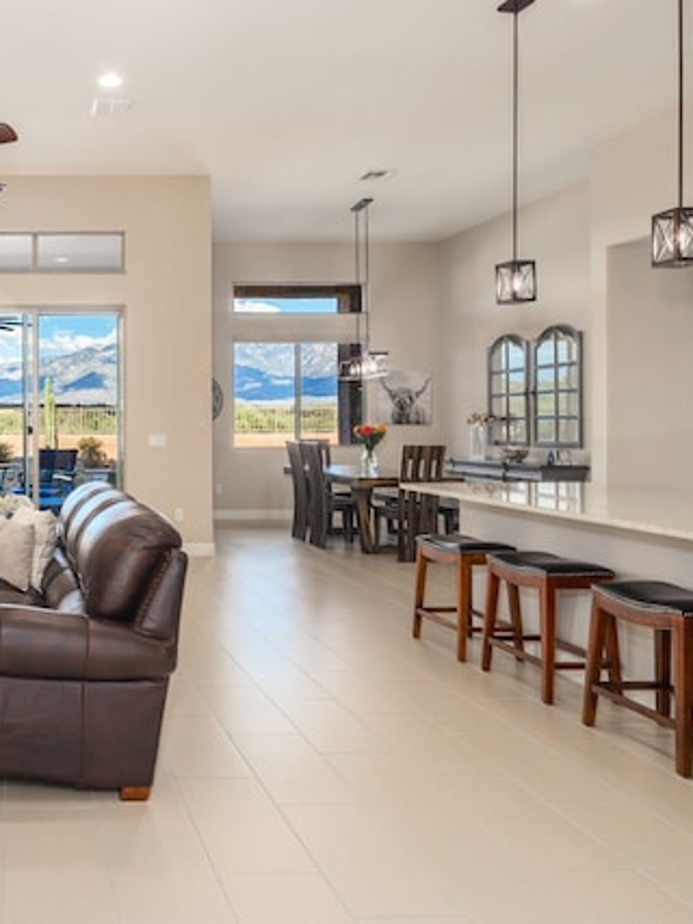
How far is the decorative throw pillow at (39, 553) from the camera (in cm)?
508.6
